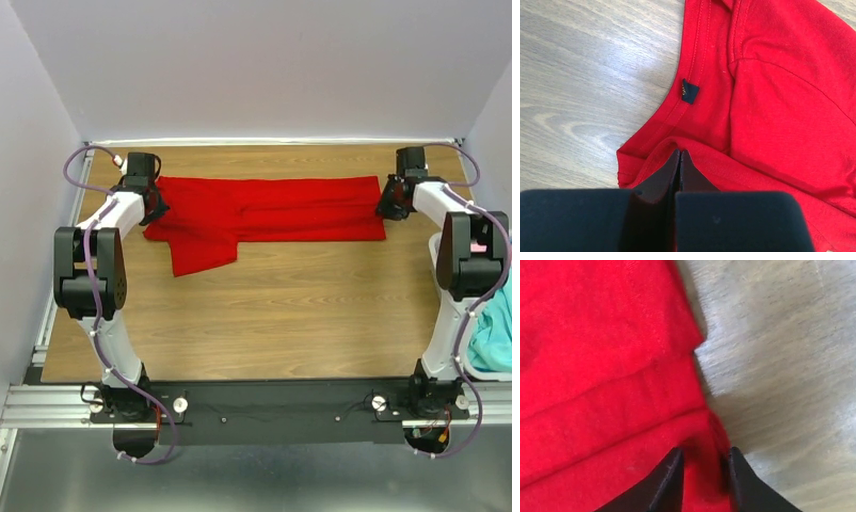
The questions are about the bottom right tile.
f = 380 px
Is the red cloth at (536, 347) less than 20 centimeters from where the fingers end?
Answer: yes
